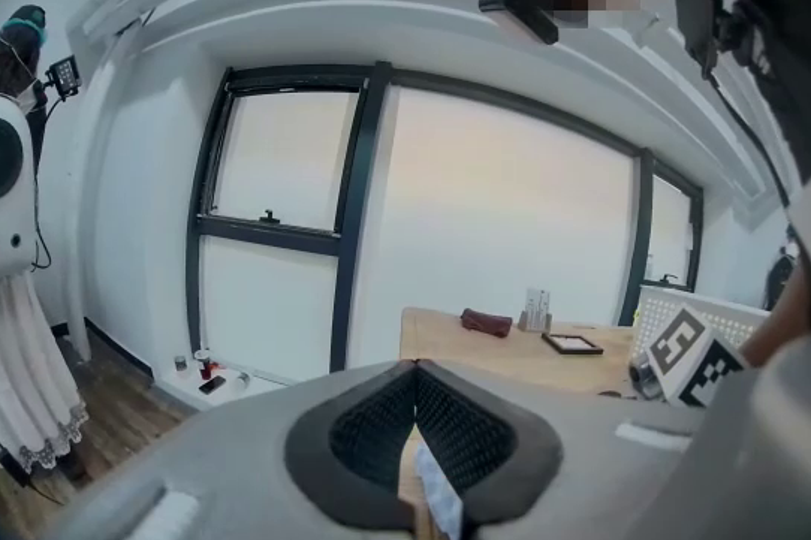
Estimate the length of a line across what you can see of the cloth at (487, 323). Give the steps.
Physical size ≈ 14.4 cm
Opposite edges: (461, 318), (509, 328)
Size in pixels = sqrt((509 - 461)^2 + (328 - 318)^2) = 49 px
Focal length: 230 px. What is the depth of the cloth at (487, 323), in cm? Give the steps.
Distance = focal length * physical size / size in pixels = 230 * 14.4 / 49 = 67.6 cm
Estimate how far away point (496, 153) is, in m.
1.039
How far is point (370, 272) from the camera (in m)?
1.059
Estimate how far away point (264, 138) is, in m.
0.963
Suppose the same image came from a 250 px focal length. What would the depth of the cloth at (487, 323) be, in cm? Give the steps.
Distance = focal length * physical size / size in pixels = 250 * 14.4 / 49 = 73.5 cm
